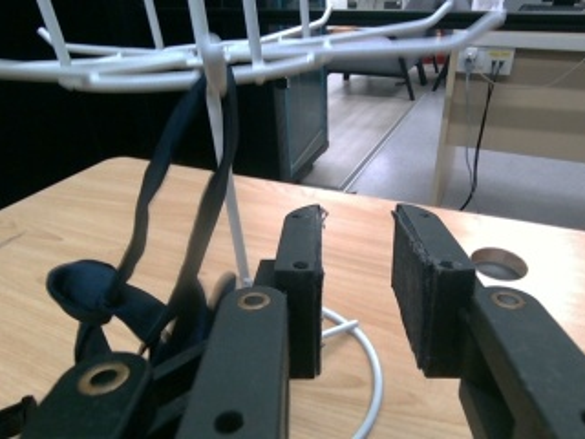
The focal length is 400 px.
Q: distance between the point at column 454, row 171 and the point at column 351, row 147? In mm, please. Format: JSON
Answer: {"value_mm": 791}
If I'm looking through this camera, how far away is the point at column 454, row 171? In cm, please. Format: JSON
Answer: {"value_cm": 156.3}
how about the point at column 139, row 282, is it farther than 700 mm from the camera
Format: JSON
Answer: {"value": false}
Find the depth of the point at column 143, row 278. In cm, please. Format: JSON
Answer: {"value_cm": 36.8}
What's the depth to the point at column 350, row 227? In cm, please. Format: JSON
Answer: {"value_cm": 41.5}
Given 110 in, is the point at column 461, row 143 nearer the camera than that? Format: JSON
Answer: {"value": true}
